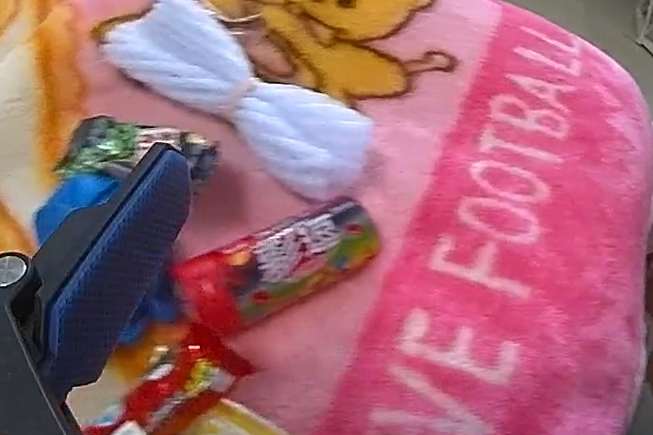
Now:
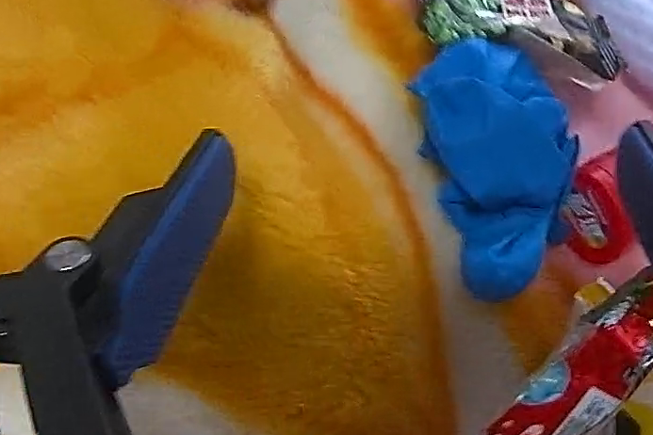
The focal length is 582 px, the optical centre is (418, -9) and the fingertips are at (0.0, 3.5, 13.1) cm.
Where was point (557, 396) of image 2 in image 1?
[108, 423]
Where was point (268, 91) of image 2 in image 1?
out of view
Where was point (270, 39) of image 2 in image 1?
out of view
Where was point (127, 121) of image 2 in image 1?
out of view
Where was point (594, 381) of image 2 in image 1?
[132, 416]
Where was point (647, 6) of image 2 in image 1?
[273, 123]
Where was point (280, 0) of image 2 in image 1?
out of view
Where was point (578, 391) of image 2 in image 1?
[122, 421]
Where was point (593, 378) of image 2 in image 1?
[133, 413]
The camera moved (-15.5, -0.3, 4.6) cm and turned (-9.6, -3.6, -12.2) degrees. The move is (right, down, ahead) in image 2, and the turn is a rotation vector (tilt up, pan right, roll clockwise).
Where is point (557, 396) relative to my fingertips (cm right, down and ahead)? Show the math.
Same point in image 1: (108, 423)
Lens distortion: too large to triangulate
Depth ≈ 11.5 cm
Right of the camera ≈ 3.4 cm
Down from the camera ≈ 10.0 cm
From the fingertips = (right, down, depth) - fingertips = (3.4, 10.0, 11.5) - (0.0, 3.5, 13.1) = (3.4, 6.5, -1.6) cm
If I closed now, would that point be between the fingertips? no
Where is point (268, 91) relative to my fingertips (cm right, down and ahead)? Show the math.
Same point in image 1: out of view, so can't triangulate
Depth ≈ 15.8 cm
Right of the camera ≈ -4.2 cm
Down from the camera ≈ 2.8 cm
From the fingertips = (right, down, depth) - fingertips = (-4.2, 2.8, 15.8) - (0.0, 3.5, 13.1) = (-4.2, -0.7, 2.7) cm
If I closed now, would that point be between the fingertips? no
